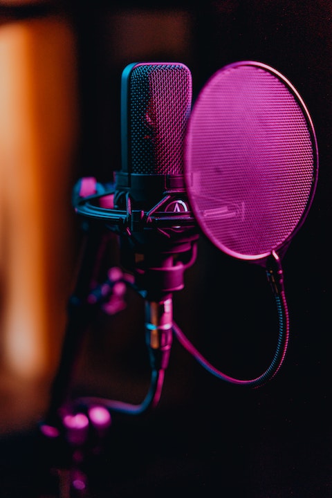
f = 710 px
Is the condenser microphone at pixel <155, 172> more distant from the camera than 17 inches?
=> Yes.
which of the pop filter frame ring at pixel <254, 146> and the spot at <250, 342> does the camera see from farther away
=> The spot at <250, 342>.
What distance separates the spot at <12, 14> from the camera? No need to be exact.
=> Around 33 inches.
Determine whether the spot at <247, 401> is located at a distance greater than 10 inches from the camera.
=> Yes.
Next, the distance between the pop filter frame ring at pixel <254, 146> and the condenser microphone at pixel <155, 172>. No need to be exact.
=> Around 3 inches.
